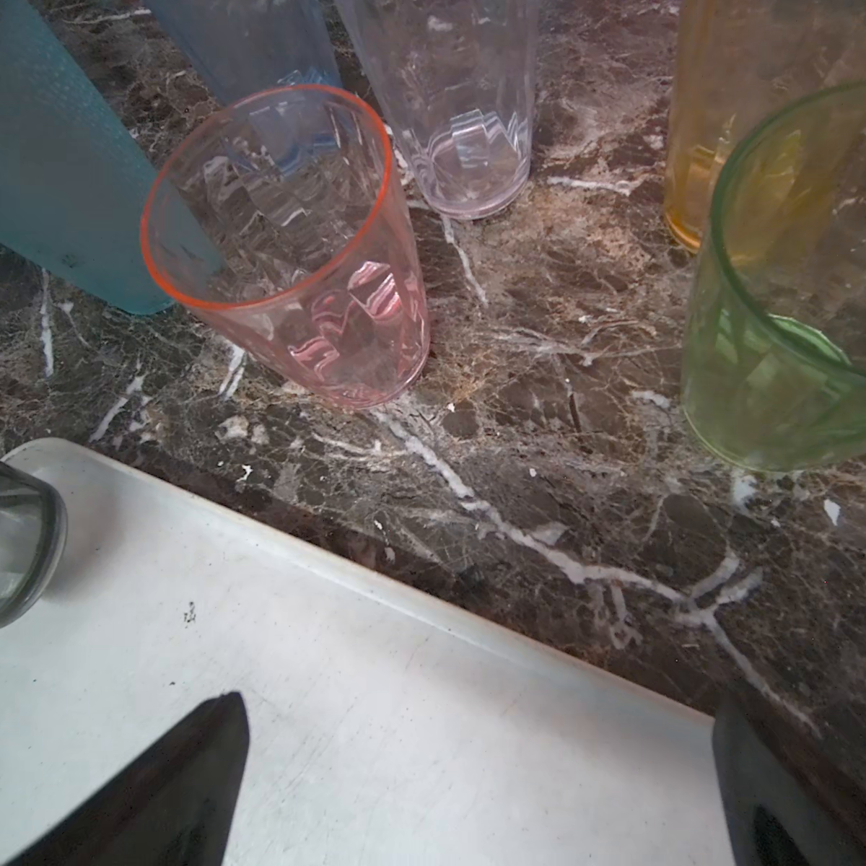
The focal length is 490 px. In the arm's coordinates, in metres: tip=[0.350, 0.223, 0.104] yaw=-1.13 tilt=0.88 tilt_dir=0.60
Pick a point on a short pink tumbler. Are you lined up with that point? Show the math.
Short pink tumbler: at (277, 239)
Spot straight below the gripper: (516, 699)
Gap right in the image ≈ -0.087 m
Gap up in the image ≈ 0.163 m
Image right, in the arm's axes = (cos(yaw), sin(yaw)) = (cos(-1.13), sin(-1.13)) = (0.427, -0.904)
Image up, in the arm's axes = (-sin(yaw), cos(yaw)) = (0.904, 0.427)
Move = gap right × image right + gap up × image up = -0.087 × (0.427, -0.904) + 0.163 × (0.904, 0.427) = (0.110, 0.148) m
Target = tip + move = (0.350, 0.223) + (0.110, 0.148) = (0.460, 0.371) m
Length of the move = √(0.110² + 0.148²) = 0.184 m
Lined up (within 0.02 m)? 0.184 ≥ 0.02, so no
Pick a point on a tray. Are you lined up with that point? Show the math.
Tray: at (441, 744)
Spot straight below the gripper: (516, 699)
Gap right in the image ≈ -0.026 m
Gap up in the image ≈ -0.013 m
Image right, in the arm's axes = (cos(yaw), sin(yaw)) = (cos(-1.13), sin(-1.13)) = (0.427, -0.904)
Image up, in the arm's axes = (-sin(yaw), cos(yaw)) = (0.904, 0.427)
Move = gap right × image right + gap up × image up = -0.026 × (0.427, -0.904) + (-0.013) × (0.904, 0.427) = (-0.023, 0.018) m
Target = tip + move = (0.350, 0.223) + (-0.023, 0.018) = (0.327, 0.241) m
Length of the move = √((-0.023)² + 0.018²) = 0.029 m
Lined up (within 0.02 m)? 0.029 ≥ 0.02, so no
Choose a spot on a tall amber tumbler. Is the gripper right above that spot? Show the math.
Tall amber tumbler: at (763, 52)
Spot straight below the gripper: (516, 699)
Gap right in the image ≈ 0.087 m
Gap up in the image ≈ 0.163 m
Image right, in the arm's axes = (cos(yaw), sin(yaw)) = (cos(-1.13), sin(-1.13)) = (0.427, -0.904)
Image up, in the arm's axes = (-sin(yaw), cos(yaw)) = (0.904, 0.427)
Move = gap right × image right + gap up × image up = 0.087 × (0.427, -0.904) + 0.163 × (0.904, 0.427) = (0.185, -0.009) m
Target = tip + move = (0.350, 0.223) + (0.185, -0.009) = (0.535, 0.214) m
Length of the move = √(0.185² + (-0.009)²) = 0.185 m
Lined up (within 0.02 m)? 0.185 ≥ 0.02, so no
